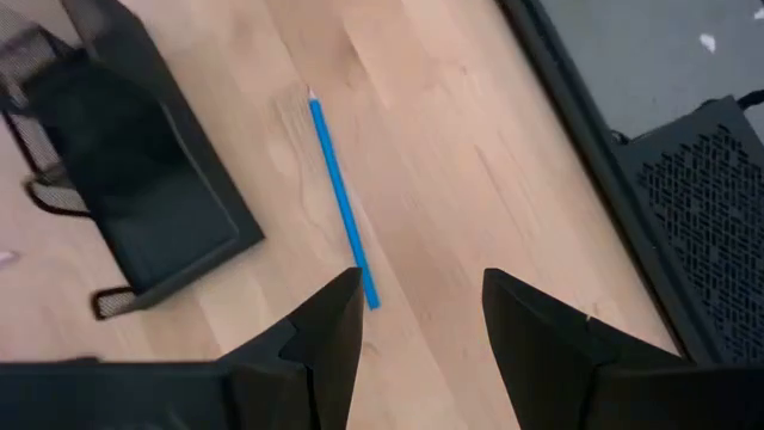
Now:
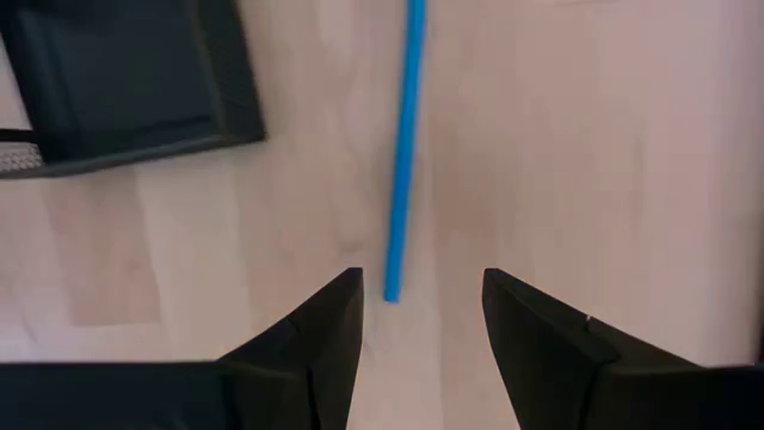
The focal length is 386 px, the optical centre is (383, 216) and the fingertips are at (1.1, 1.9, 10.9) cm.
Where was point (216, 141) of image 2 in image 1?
[237, 244]
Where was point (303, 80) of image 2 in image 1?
[275, 196]
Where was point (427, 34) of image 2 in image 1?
[335, 151]
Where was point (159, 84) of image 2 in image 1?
[195, 230]
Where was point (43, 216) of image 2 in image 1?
[143, 338]
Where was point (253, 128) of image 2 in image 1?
[255, 232]
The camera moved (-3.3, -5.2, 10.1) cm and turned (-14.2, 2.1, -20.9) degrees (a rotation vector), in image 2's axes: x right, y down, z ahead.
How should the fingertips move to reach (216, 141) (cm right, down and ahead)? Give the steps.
Same point in image 1: (237, 244)
Lens distortion: small
With the camera's turn undone = (237, 244) rotated by (14.2, -2.1, 20.9) degrees = (234, 90)
Shift in y = 90 - 141 = -51 px
Pixels from centre = 90 - 216 = -126 px
Depth = (focal length · move down - pixels from centre · move ahead) / shift = (386 · (-5.2) - (-126) · 10.1) / (-51) = (-2007.2 - (-1272.6)) / (-51) = -734.6 / (-51) = 14.4 cm
Right of the camera = (x - centre x) · depth / focal length = (216 - 383) · 14.4 / 386 = -6.2 cm
Down from the camera = (y - centre y) · depth / focal length = (141 - 216) · 14.4 / 386 = -2.8 cm
From the fingertips = (right, down, depth) - fingertips = (-6.2, -2.8, 14.4) - (1.1, 1.9, 10.9) = (-7.3, -4.7, 3.5) cm
Between the fingers? no
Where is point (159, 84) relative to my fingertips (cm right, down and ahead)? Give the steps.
Same point in image 1: (195, 230)
Lens distortion: small
With the camera's turn undone = (195, 230) rotated by (14.2, -2.1, 20.9) degrees = (194, 58)
Shift in x = 194 - 159 = 35 px
Pixels from centre = 194 - 383 = -189 px
Depth = (focal length · move right - pixels from centre · move ahead) / shift = (386 · (-3.3) - (-189) · 10.1) / 35 = (-1273.8 - (-1908.9)) / 35 = 635.1 / 35 = 18.1 cm
Right of the camera ≈ -10.7 cm
Down from the camera ≈ -6.3 cm
From the fingertips = (right, down, depth) - fingertips = (-10.7, -6.3, 18.1) - (1.1, 1.9, 10.9) = (-11.8, -8.2, 7.2) cm
Between the fingers? no
